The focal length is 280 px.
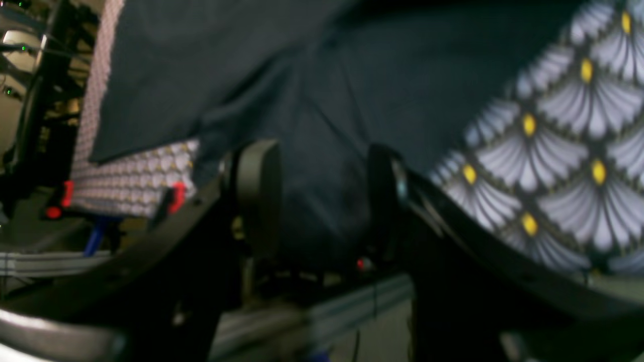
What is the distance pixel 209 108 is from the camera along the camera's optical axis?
256mm

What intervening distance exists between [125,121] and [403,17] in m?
0.43

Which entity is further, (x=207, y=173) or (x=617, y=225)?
(x=207, y=173)

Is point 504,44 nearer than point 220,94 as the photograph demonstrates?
Yes

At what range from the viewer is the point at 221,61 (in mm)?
262

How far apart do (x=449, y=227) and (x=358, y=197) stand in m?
0.08

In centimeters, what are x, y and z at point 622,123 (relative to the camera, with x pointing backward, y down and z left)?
(-9.3, -2.0, -10.3)

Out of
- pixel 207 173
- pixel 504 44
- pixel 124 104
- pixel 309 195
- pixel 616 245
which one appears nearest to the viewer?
pixel 616 245

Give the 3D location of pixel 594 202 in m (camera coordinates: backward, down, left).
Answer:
(-0.093, 0.007, -0.093)

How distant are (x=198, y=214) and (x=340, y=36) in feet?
0.49

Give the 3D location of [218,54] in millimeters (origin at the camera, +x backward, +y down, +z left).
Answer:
(-267, -124, 101)

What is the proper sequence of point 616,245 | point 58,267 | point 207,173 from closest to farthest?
1. point 616,245
2. point 207,173
3. point 58,267

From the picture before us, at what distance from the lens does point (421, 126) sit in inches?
5.42

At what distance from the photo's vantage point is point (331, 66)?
0.584 ft

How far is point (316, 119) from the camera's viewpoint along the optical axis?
0.590 ft

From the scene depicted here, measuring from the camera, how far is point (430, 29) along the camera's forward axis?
5.62 inches

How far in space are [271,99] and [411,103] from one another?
0.355 ft

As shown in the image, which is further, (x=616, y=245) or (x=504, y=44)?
(x=504, y=44)

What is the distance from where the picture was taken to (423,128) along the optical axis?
0.14m

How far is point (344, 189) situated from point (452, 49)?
0.293 feet

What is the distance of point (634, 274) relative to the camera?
88 mm

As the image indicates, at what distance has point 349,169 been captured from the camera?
159 mm

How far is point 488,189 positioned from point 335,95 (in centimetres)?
10.2
